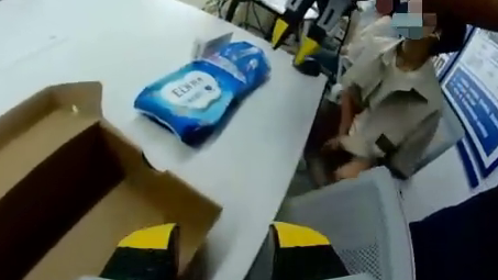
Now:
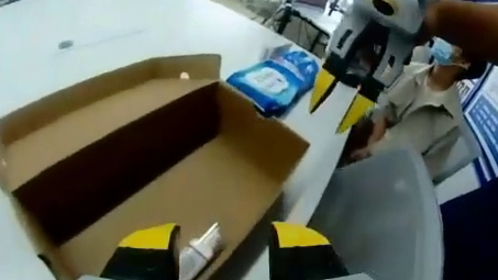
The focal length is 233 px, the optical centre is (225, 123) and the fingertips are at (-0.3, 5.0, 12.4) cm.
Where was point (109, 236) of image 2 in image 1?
out of view
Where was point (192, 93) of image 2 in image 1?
[76, 138]
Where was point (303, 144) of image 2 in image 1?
[211, 205]
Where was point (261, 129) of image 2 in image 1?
[154, 182]
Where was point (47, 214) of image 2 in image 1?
out of view
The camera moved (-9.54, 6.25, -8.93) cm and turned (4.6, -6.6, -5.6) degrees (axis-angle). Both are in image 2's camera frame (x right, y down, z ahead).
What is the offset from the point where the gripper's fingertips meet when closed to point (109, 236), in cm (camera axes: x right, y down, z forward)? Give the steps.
Match in image 1: out of view, so can't triangulate
Depth ≈ 20.9 cm
Right of the camera ≈ -12.7 cm
Down from the camera ≈ 12.4 cm
Offset = (right, down, depth) − fingertips = (-12.7, 12.4, 20.9) − (-0.3, 5.0, 12.4) = (-12.4, 7.4, 8.5) cm
Is that point where the fingertips would close? no
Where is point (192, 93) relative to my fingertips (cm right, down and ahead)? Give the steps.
Match in image 1: (76, 138)
Lens distortion: too large to triangulate
Depth ≈ 28.8 cm
Right of the camera = (x − centre x) × depth / focal length = (192 − 225) × 28.8 / 233 = -4.1 cm
Down from the camera = (y − centre y) × depth / focal length = (93 − 123) × 28.8 / 233 = -3.7 cm
Offset = (right, down, depth) − fingertips = (-4.1, -3.7, 28.8) − (-0.3, 5.0, 12.4) = (-3.8, -8.7, 16.4) cm
Is that point where the fingertips would close? no
